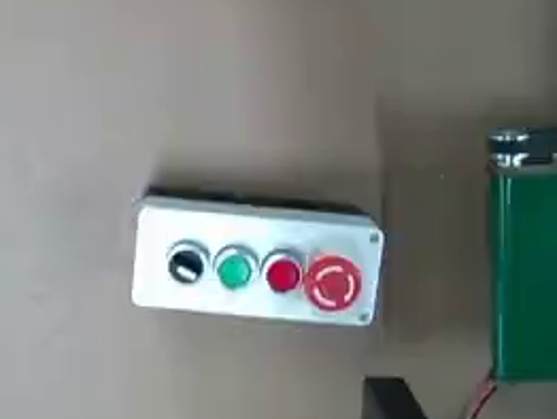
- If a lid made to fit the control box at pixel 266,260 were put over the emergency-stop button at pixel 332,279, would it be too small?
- No
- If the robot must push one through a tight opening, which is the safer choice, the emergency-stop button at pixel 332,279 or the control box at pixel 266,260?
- The emergency-stop button
